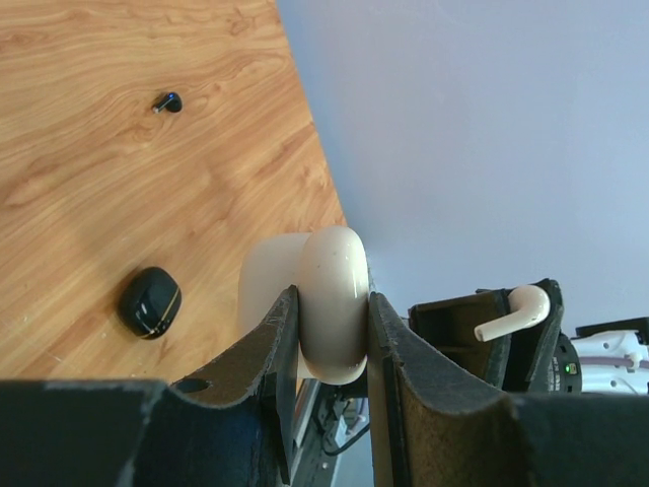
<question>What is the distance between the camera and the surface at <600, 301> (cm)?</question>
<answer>83.8cm.</answer>
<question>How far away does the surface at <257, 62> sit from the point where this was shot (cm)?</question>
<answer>59.7cm.</answer>
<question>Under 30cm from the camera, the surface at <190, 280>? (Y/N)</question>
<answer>N.</answer>
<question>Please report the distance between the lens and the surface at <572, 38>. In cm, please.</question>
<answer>63.3cm.</answer>
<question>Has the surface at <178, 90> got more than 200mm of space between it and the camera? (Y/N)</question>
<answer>Y.</answer>
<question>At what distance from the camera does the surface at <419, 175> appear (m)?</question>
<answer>0.802m.</answer>
